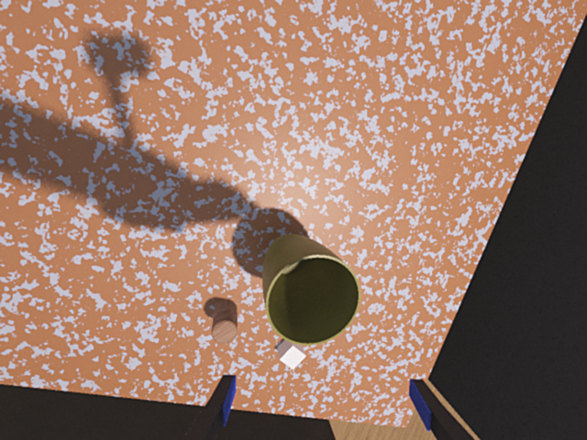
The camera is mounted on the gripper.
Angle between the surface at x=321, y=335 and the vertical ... 1 deg
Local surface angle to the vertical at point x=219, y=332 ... 90 deg
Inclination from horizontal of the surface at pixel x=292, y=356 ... 1 deg
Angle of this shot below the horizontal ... 73 deg
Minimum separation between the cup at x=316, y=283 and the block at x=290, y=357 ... 9 cm
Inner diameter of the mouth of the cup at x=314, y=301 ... 9 cm
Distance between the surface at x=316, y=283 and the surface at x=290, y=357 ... 13 cm
